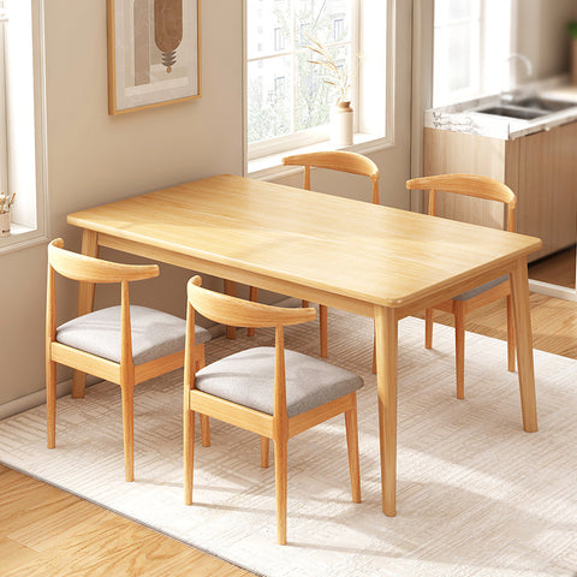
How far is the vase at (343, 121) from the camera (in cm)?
527.0
